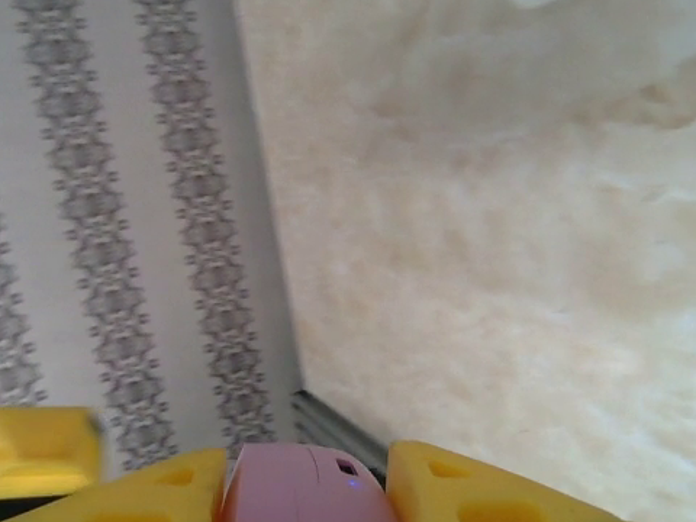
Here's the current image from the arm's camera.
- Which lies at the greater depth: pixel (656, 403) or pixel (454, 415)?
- Pixel (454, 415).
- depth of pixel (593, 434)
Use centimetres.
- About 31.6 cm.
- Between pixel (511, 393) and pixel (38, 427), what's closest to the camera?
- Pixel (38, 427).
